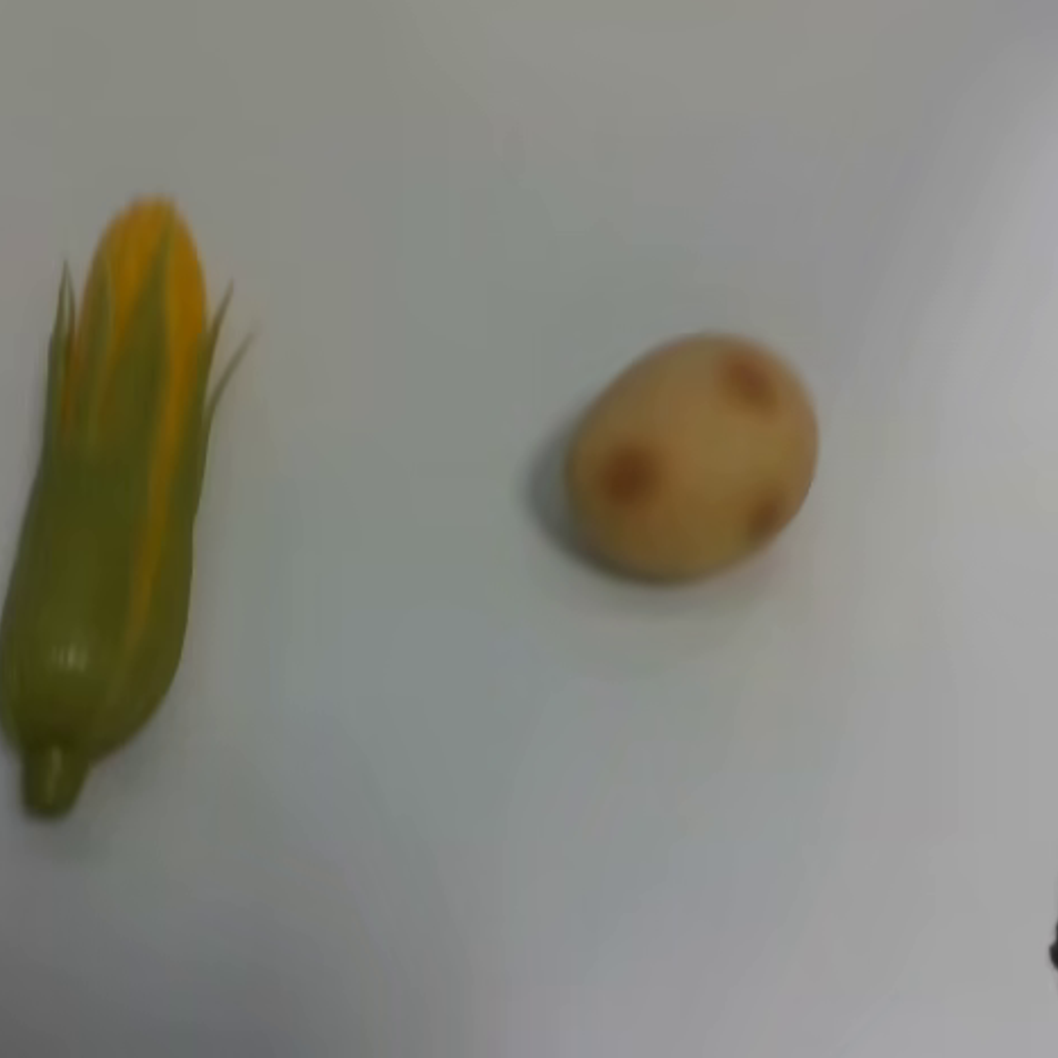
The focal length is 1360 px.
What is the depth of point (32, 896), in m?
0.36
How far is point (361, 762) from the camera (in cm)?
38.4
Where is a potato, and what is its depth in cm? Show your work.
Position in the image: (692, 456)
Edges: (574, 516), (807, 400)
Size in the image = √((807 - 574)² + (516 - 400)²) = 260 px
True size ≈ 7.4 cm
Distance = focal length × true size / size in the image = 1360 × 7.4 / 260 = 38.7 cm
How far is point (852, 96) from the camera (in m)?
0.52
